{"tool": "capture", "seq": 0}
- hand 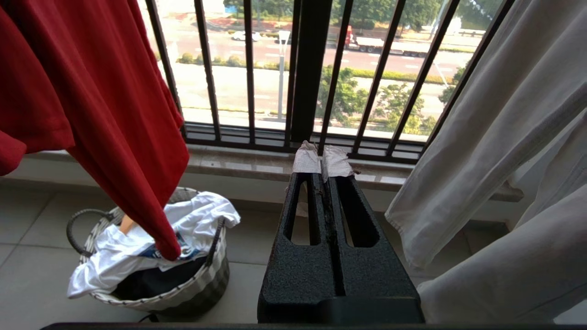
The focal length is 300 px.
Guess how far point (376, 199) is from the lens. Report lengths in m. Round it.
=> 1.2 m.
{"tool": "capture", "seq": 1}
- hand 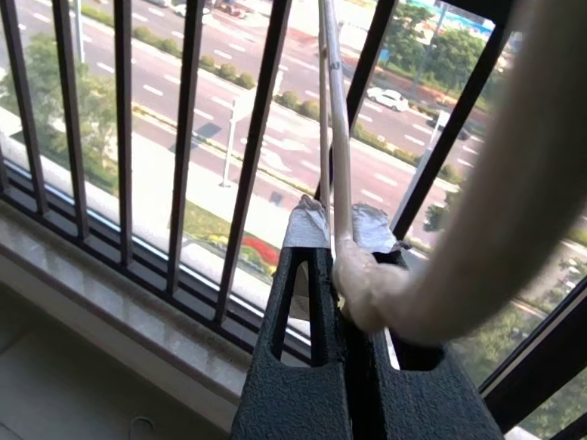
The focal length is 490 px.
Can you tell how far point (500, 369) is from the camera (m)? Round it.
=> 0.8 m.
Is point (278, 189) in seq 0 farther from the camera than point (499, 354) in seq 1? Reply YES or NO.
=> YES.
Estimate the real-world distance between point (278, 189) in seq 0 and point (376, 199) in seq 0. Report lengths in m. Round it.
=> 0.4 m.
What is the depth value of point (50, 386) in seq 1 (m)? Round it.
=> 1.2 m.
